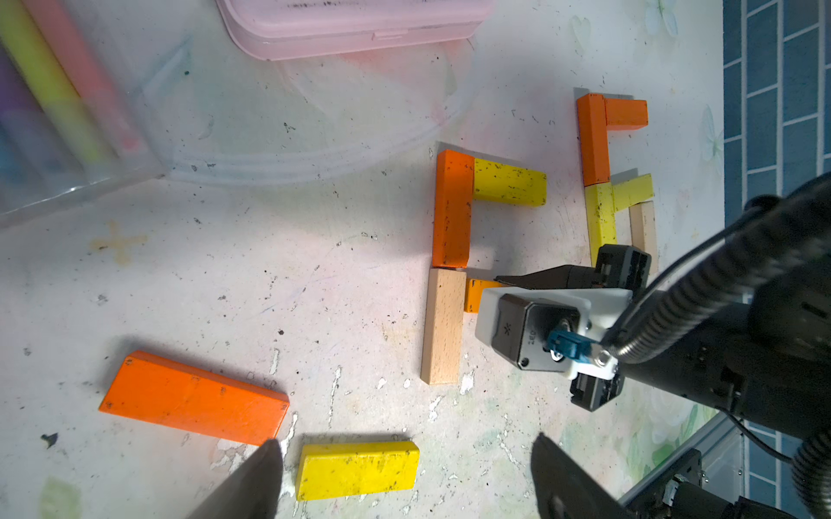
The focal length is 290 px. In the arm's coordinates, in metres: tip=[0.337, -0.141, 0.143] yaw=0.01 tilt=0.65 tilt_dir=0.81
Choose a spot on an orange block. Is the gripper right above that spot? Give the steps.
Orange block: pixel (160, 392)
Where the gripper would land: (324, 349)
Gap right in the picture: about -0.090 m
Gap up in the picture: about -0.008 m
Picture right, in the arm's axes = (cos(yaw), sin(yaw)) = (cos(0.01), sin(0.01)) = (1.000, 0.010)
Picture up, in the arm's axes = (-sin(yaw), cos(yaw)) = (-0.010, 1.000)
Move = gap right * picture right + gap up * picture up = -0.090 * (1.000, 0.010) + (-0.008) * (-0.010, 1.000) = (-0.090, -0.009) m
Target = tip + move = (0.337, -0.141) + (-0.090, -0.009) = (0.247, -0.150) m
Length of the move = sqrt((-0.090)^2 + (-0.009)^2) = 0.090 m
Lined up (within 0.02 m)? 0.090 >= 0.02, so no
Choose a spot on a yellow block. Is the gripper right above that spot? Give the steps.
Yellow block: pixel (342, 469)
Where the gripper would land: (324, 349)
Gap right in the picture: about 0.009 m
Gap up in the picture: about -0.079 m
Picture right, in the arm's axes = (cos(yaw), sin(yaw)) = (cos(0.01), sin(0.01)) = (1.000, 0.010)
Picture up, in the arm's axes = (-sin(yaw), cos(yaw)) = (-0.010, 1.000)
Move = gap right * picture right + gap up * picture up = 0.009 * (1.000, 0.010) + (-0.079) * (-0.010, 1.000) = (0.010, -0.079) m
Target = tip + move = (0.337, -0.141) + (0.010, -0.079) = (0.347, -0.220) m
Length of the move = sqrt(0.010^2 + (-0.079)^2) = 0.080 m
Lined up (within 0.02 m)? 0.080 >= 0.02, so no
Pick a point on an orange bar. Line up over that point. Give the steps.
Orange bar: pixel (590, 103)
Where the gripper would land: (324, 349)
Gap right in the picture: about 0.278 m
Gap up in the picture: about 0.218 m
Picture right, in the arm's axes = (cos(yaw), sin(yaw)) = (cos(0.01), sin(0.01)) = (1.000, 0.010)
Picture up, in the arm's axes = (-sin(yaw), cos(yaw)) = (-0.010, 1.000)
Move = gap right * picture right + gap up * picture up = 0.278 * (1.000, 0.010) + 0.218 * (-0.010, 1.000) = (0.276, 0.221) m
Target = tip + move = (0.337, -0.141) + (0.276, 0.221) = (0.613, 0.080) m
Length of the move = sqrt(0.276^2 + 0.221^2) = 0.354 m
Lined up already (within 0.02 m)? 0.354 >= 0.02, so no
